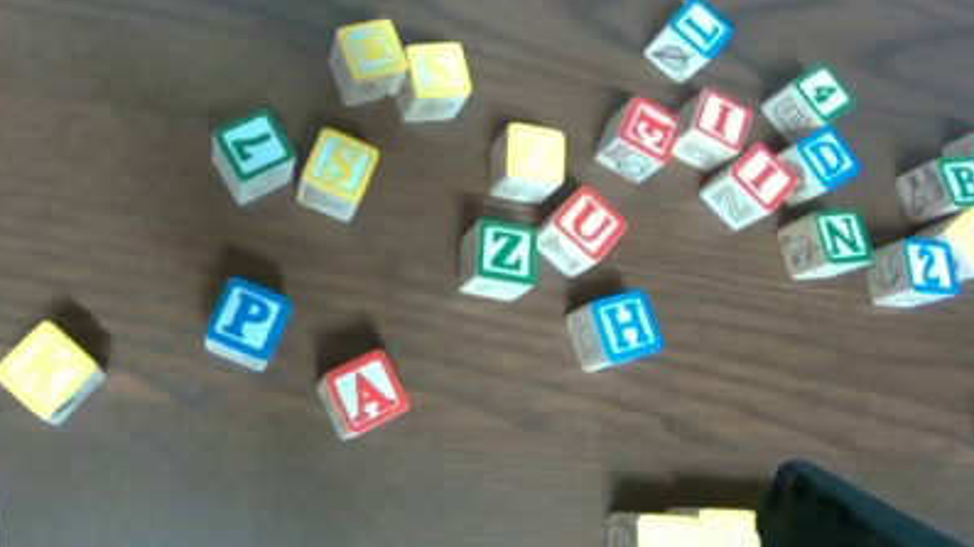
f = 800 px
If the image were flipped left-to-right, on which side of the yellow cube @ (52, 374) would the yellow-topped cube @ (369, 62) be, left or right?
Left.
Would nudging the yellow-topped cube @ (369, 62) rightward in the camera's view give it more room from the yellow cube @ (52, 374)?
Yes.
